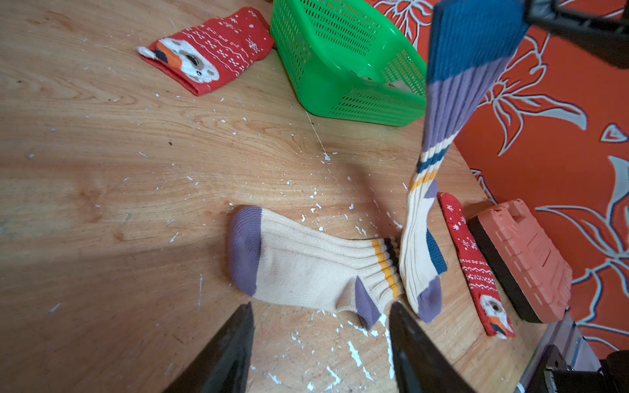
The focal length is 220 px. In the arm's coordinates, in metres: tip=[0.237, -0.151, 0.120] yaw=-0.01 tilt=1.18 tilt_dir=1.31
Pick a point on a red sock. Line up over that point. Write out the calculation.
Red sock: at (479, 276)
Spot straight below the gripper: (246, 337)
Offset right in the picture: about 0.379 m
Offset up in the picture: about 0.097 m
Picture right, in the arm's axes = (cos(yaw), sin(yaw)) = (cos(-0.01), sin(-0.01)) = (1.000, -0.010)
Picture up, in the arm's axes = (-sin(yaw), cos(yaw)) = (0.010, 1.000)
Move = offset right * picture right + offset up * picture up = 0.379 * (1.000, -0.010) + 0.097 * (0.010, 1.000) = (0.380, 0.093) m
Goal = tip + move = (0.237, -0.151) + (0.380, 0.093) = (0.617, -0.058) m
Distance to move = sqrt(0.380^2 + 0.093^2) = 0.391 m
Lined up to begin with (within 0.02 m)? 0.391 >= 0.02, so no
